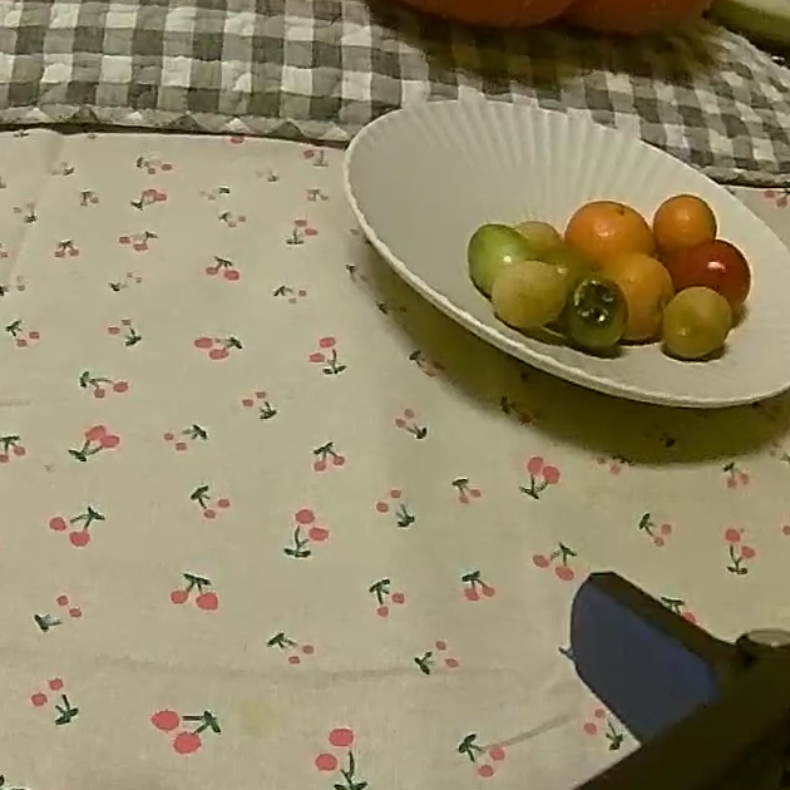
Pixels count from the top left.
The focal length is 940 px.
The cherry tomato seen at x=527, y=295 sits 0.319 m from the camera.
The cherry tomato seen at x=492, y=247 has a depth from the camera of 0.345 m.
